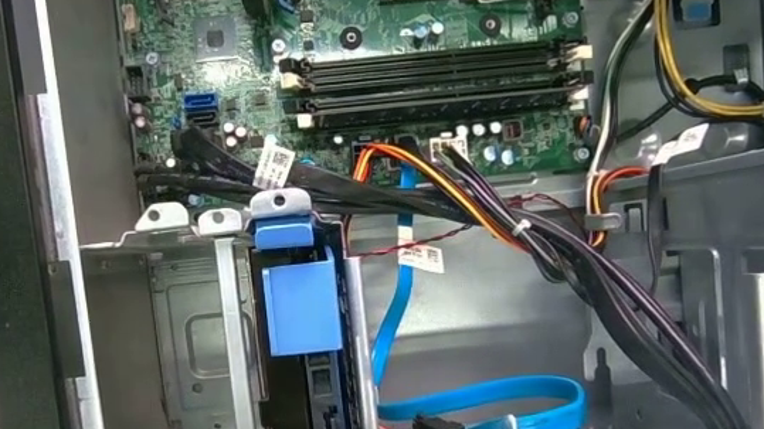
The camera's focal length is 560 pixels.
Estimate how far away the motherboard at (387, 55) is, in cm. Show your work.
True span ≈ 24.2 cm
Endpoints: (124, 55), (587, 55)
Span in pixels = 587 − 124 = 463 px
Distance from the camera = focal length × true span ÷ span in pixels = 560 × 24.2 ÷ 463 = 29.3 cm
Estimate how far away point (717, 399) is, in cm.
19.9
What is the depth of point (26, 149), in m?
0.15
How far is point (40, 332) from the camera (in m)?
0.15
